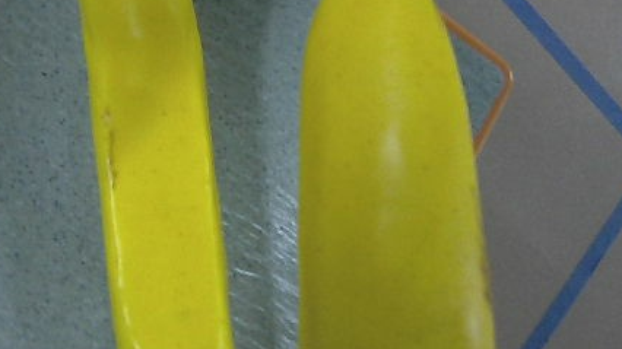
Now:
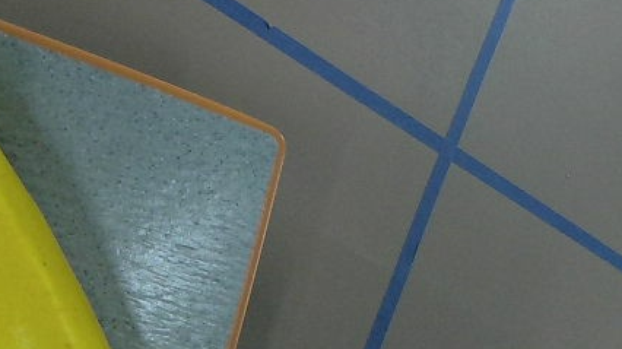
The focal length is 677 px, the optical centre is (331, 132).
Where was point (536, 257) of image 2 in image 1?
out of view
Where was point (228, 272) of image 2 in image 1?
hidden
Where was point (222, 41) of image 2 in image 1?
out of view
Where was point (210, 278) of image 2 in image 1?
hidden
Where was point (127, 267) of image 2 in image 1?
hidden
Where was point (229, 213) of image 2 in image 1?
hidden
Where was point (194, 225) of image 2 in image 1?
hidden
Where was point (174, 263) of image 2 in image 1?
hidden
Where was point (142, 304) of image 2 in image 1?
hidden
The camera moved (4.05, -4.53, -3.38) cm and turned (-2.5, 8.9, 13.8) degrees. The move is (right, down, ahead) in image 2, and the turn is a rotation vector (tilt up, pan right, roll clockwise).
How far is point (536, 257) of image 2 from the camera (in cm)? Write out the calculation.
In image 1: out of view, so can't triangulate
Estimated depth ~ 43.9 cm
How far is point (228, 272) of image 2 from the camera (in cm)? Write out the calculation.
In image 1: hidden, so can't triangulate
Estimated depth ~ 28.4 cm
